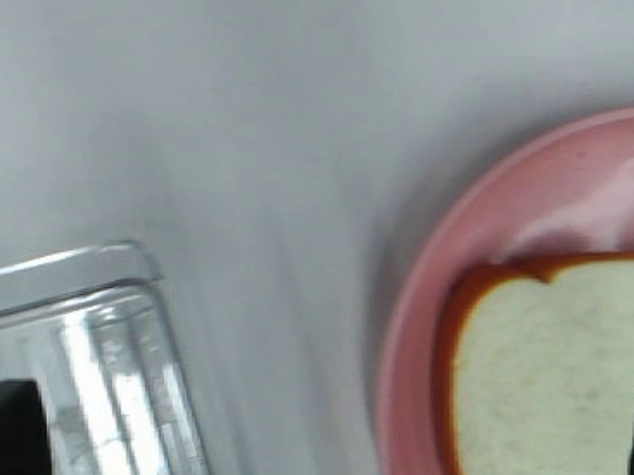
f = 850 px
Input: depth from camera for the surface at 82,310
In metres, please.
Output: around 0.281 m
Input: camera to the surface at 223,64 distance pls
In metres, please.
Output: around 0.287 m
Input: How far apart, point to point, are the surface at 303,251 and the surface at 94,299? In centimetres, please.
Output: around 7.0 cm
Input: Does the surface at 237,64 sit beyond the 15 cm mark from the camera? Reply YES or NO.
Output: YES
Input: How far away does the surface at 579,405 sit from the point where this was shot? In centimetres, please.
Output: around 27.6 cm
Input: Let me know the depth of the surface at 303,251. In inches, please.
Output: around 11.4 in
